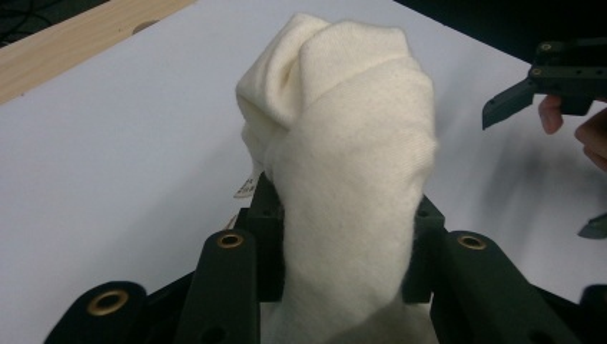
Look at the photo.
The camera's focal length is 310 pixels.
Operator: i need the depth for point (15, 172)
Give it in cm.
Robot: Roughly 22.8 cm.
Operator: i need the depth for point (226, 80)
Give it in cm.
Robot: Roughly 30.5 cm.
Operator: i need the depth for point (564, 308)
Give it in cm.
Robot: Roughly 6.1 cm.
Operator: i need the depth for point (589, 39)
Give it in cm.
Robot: Roughly 21.4 cm.
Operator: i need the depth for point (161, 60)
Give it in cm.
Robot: Roughly 30.8 cm.
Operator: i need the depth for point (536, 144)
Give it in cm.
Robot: Roughly 31.6 cm.
